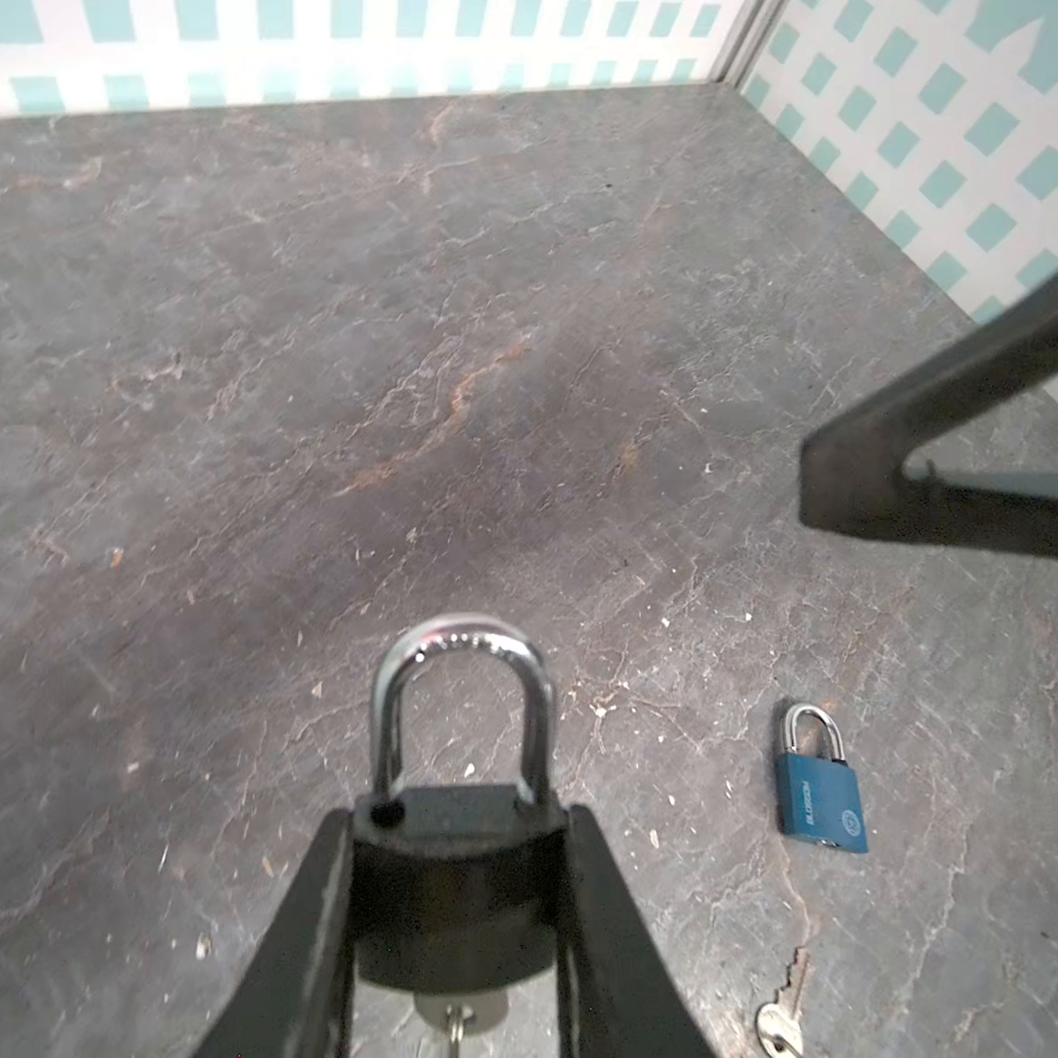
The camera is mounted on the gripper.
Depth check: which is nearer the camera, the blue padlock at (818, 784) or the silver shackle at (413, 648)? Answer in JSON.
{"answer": "silver shackle"}

